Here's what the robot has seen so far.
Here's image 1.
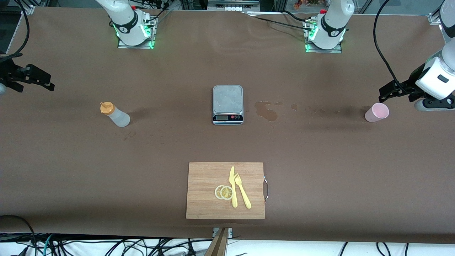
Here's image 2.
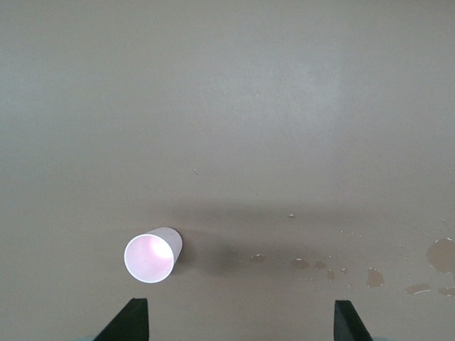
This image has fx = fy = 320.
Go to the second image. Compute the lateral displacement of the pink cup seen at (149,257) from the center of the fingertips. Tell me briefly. Something like 181 mm left.
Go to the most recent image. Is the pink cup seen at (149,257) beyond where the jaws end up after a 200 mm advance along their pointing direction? Yes.
